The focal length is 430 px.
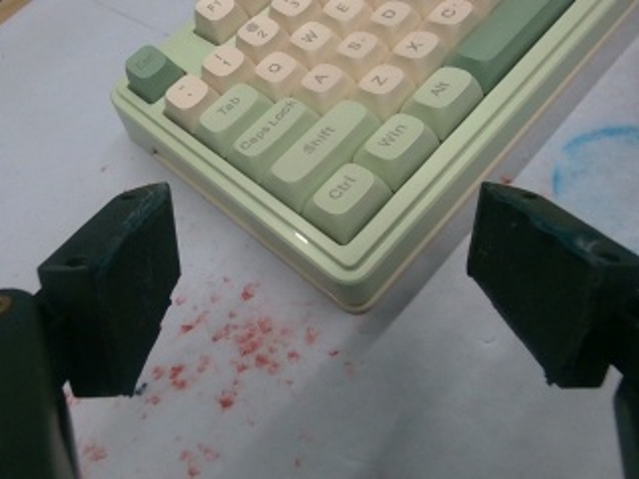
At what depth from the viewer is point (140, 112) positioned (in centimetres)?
17.1

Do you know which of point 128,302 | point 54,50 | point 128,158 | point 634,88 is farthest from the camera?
point 54,50

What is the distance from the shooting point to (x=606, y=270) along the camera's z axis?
7.2 centimetres

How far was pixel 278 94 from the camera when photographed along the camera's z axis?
15.7 cm

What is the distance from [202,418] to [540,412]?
9.7cm

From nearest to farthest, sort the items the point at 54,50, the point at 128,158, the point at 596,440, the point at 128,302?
the point at 128,302 < the point at 596,440 < the point at 128,158 < the point at 54,50

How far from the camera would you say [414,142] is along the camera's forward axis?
5.15 inches

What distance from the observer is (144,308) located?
8.6cm

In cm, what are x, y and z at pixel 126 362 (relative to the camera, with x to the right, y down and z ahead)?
(-3.6, 2.3, 7.8)

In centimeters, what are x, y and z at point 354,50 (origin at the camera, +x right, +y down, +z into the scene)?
(1.2, -6.7, 15.4)

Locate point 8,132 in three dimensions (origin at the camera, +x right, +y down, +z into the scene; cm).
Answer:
(-17.5, -6.0, 23.5)

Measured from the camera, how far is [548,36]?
0.485ft

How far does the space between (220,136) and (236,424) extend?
0.310 feet

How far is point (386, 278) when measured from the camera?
0.13 metres

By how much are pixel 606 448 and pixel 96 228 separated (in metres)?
0.13

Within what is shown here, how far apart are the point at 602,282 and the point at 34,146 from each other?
0.26m

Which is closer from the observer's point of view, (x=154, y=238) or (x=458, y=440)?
(x=154, y=238)

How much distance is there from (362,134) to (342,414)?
8.6 centimetres

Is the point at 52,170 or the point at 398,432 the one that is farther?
the point at 52,170

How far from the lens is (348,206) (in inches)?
4.90

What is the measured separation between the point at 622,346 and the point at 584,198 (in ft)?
0.26

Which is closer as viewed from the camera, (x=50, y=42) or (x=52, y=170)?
(x=52, y=170)

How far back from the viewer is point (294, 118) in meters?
0.14
